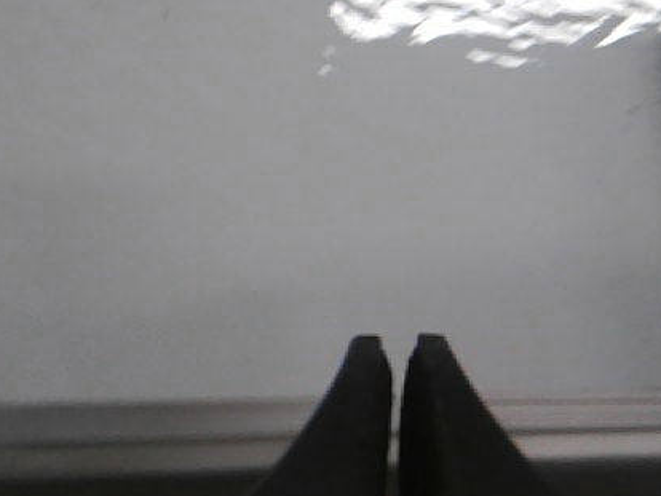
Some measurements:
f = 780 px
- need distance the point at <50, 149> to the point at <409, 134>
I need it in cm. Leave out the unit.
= 10.0
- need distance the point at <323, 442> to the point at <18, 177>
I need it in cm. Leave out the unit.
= 16.7
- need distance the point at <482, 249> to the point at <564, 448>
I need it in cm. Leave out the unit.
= 5.7
